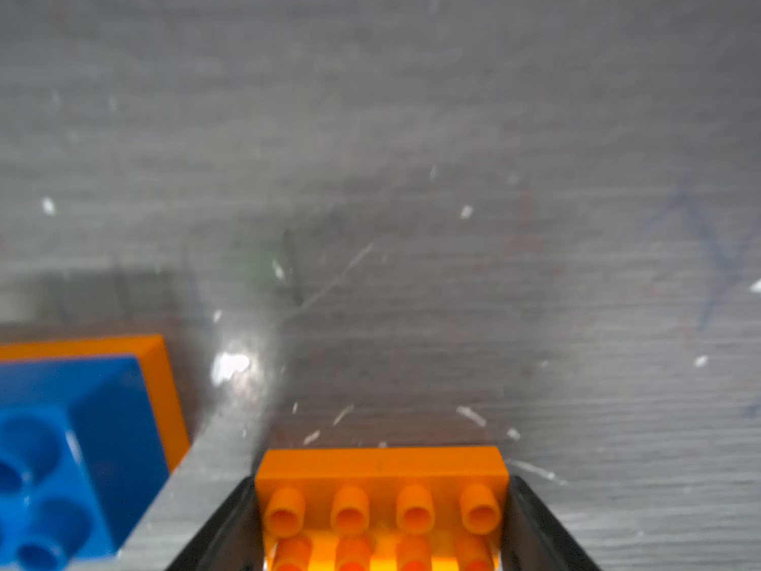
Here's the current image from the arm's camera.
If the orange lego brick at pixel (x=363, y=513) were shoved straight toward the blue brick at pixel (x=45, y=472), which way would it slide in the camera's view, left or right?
left
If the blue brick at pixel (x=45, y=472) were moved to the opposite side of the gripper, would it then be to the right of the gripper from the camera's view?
yes
